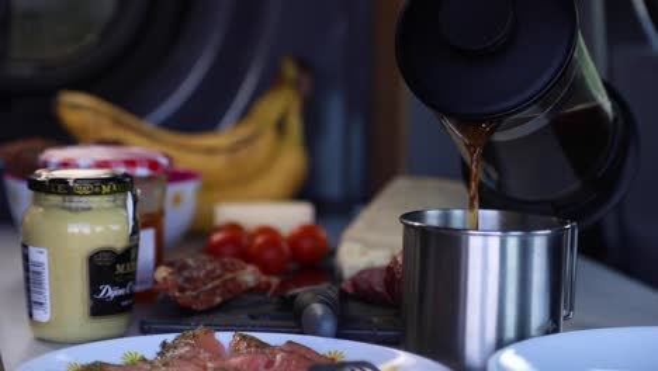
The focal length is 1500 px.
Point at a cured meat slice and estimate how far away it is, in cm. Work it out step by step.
Location: (208, 280)
Edges: (156, 281), (274, 278)
Span in pixels = √((274 − 156)² + (281 − 278)²) = 118 px
True span ≈ 7.2 cm
Depth = focal length × true span ÷ span in pixels = 1500 × 7.2 ÷ 118 = 91.5 cm
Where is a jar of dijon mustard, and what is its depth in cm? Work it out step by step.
Location: (80, 253)
Edges: (76, 342), (83, 169)
Span in pixels = √((83 − 76)² + (342 − 169)²) = 173 px
True span ≈ 9.7 cm
Depth = focal length × true span ÷ span in pixels = 1500 × 9.7 ÷ 173 = 84.1 cm
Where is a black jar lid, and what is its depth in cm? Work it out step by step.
Location: (80, 181)
Edges: (28, 180), (131, 181)
Span in pixels = √((131 − 28)² + (181 − 180)²) = 103 px
True span ≈ 5.7 cm
Depth = focal length × true span ÷ span in pixels = 1500 × 5.7 ÷ 103 = 83.0 cm
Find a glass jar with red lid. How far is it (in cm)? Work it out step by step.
Location: (146, 194)
Edges: (99, 145), (153, 298)
Span in pixels = √((153 − 99)² + (298 − 145)²) = 162 px
True span ≈ 10.7 cm
Depth = focal length × true span ÷ span in pixels = 1500 × 10.7 ÷ 162 = 99.1 cm
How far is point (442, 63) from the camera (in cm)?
74.2
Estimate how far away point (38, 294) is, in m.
0.846
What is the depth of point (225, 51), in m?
1.465
